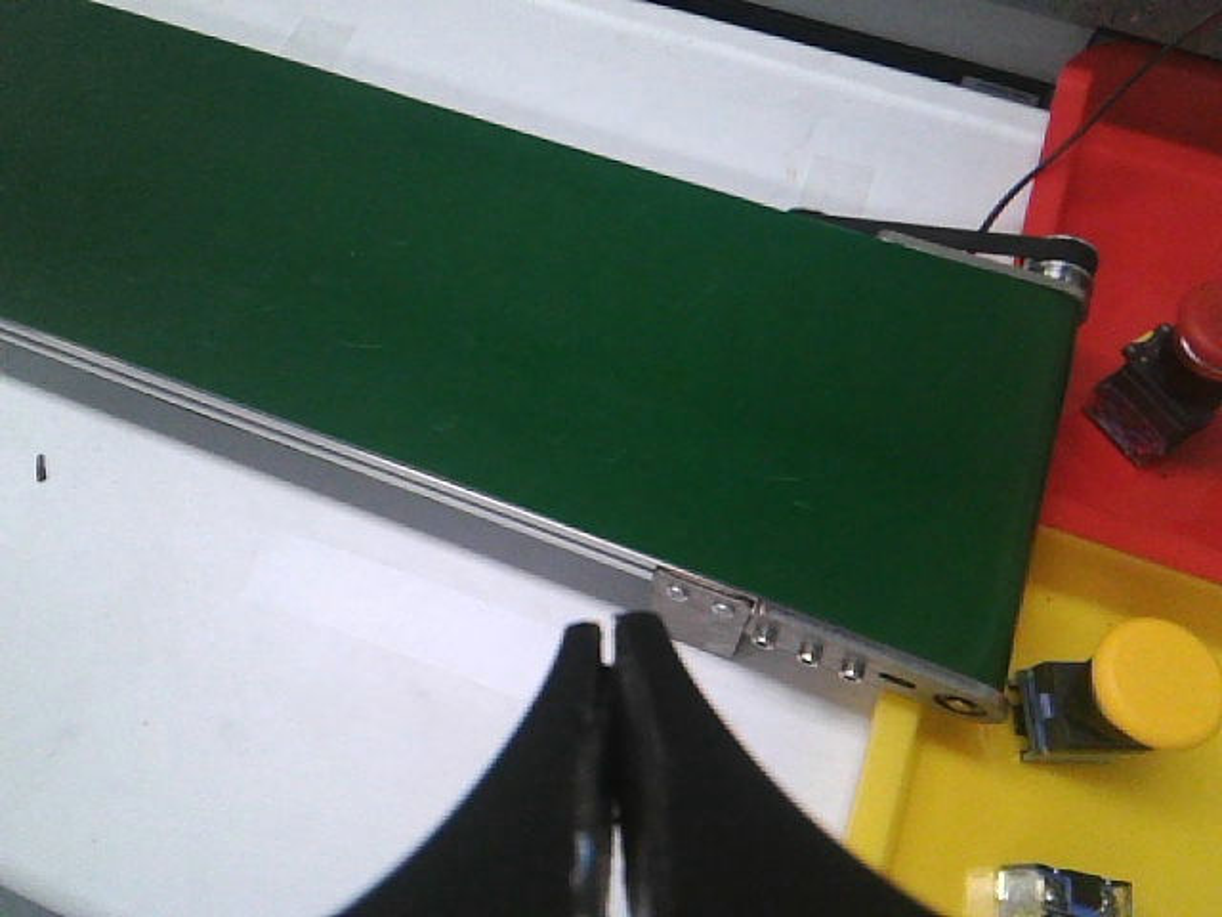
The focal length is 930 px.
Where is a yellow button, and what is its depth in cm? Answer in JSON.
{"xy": [1156, 679], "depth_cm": 27.1}
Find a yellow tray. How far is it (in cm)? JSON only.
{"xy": [951, 807], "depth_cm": 32.9}
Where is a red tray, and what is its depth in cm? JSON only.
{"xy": [1135, 190], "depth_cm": 44.4}
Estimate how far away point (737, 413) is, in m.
0.321
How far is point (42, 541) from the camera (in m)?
0.379
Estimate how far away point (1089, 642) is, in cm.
35.1
